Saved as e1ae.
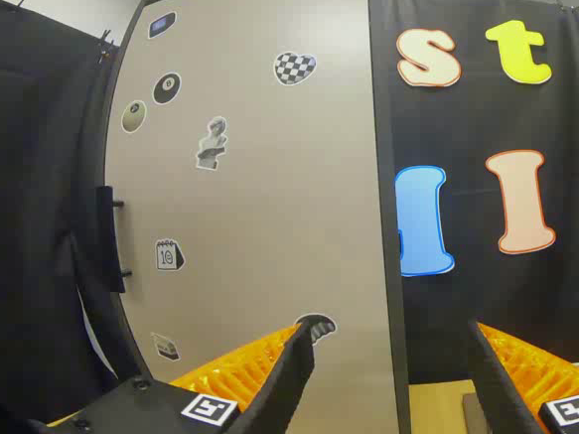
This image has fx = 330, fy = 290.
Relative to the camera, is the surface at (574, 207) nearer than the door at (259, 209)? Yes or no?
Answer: no
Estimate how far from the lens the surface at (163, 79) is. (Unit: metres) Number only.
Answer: 0.366
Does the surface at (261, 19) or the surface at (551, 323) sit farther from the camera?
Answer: surface at (551, 323)
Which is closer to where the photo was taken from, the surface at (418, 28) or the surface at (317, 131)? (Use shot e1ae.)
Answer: surface at (317, 131)
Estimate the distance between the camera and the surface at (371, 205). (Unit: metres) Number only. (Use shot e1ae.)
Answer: 0.298
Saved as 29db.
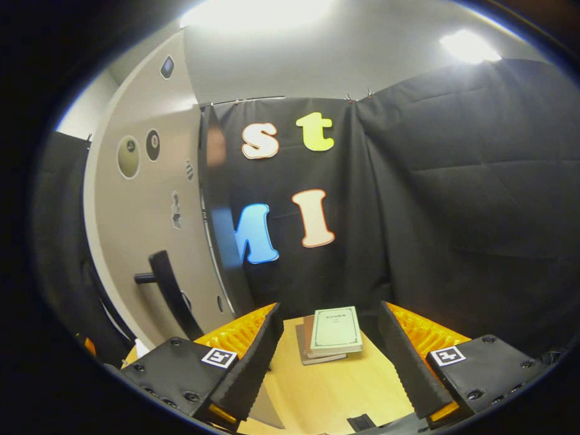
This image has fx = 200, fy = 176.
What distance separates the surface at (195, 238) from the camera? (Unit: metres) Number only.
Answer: 0.342
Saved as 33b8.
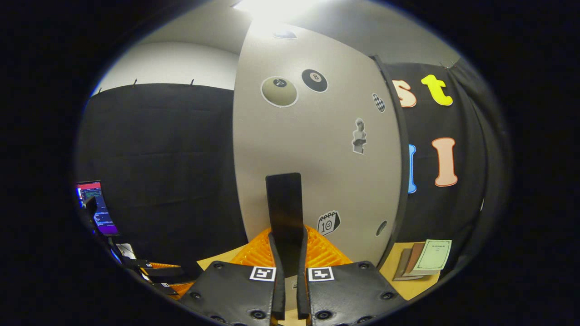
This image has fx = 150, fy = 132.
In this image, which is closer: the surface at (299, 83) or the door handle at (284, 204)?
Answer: door handle at (284, 204)
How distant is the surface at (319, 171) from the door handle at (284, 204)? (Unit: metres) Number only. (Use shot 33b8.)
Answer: 0.076
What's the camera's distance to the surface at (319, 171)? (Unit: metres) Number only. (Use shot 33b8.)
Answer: 0.173
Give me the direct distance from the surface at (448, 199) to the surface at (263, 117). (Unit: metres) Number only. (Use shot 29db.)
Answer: 1.022
